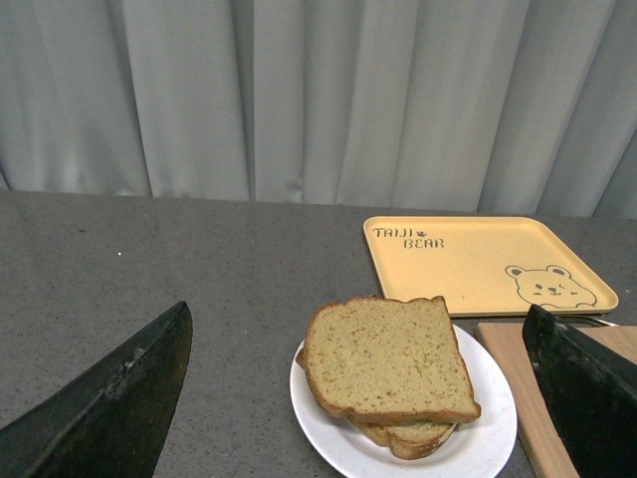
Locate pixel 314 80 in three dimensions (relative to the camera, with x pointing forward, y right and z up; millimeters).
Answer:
(604, -6, 251)

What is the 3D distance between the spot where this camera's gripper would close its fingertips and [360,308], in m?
0.277

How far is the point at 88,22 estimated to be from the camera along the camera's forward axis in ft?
1.831

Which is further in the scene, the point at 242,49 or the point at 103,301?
the point at 242,49

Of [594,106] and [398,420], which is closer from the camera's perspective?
[398,420]

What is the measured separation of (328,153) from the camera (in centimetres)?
67.2

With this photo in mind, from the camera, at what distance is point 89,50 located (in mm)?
577

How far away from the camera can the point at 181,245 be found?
593mm

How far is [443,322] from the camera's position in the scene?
379mm

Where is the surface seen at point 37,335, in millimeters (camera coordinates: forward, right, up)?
(431, -307, -99)

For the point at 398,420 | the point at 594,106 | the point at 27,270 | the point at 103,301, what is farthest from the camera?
the point at 594,106

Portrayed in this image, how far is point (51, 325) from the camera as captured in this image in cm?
44.4

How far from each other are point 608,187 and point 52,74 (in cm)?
96.0

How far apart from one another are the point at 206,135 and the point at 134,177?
167 mm

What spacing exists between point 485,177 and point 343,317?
481 mm

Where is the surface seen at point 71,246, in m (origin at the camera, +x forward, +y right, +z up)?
(0.576, -0.361, -0.002)

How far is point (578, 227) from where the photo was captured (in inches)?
28.44

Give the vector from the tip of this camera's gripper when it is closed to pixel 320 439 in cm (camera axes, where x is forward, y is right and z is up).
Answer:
(21.4, -0.8, -13.7)

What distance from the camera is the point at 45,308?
0.467 metres

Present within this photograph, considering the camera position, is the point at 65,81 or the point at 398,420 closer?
the point at 398,420

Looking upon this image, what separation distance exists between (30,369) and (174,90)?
16.74 inches

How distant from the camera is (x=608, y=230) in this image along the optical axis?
2.351 ft

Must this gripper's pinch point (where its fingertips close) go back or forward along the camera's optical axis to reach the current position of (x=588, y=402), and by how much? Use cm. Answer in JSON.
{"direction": "back", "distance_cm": 2.5}

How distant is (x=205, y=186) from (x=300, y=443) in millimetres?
490

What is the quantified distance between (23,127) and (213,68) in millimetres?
348

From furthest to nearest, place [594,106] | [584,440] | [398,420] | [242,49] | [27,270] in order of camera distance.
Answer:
[594,106] > [242,49] > [27,270] > [398,420] > [584,440]

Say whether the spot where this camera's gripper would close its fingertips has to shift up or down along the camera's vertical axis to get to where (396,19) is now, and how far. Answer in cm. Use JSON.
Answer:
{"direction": "up", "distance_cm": 33.0}
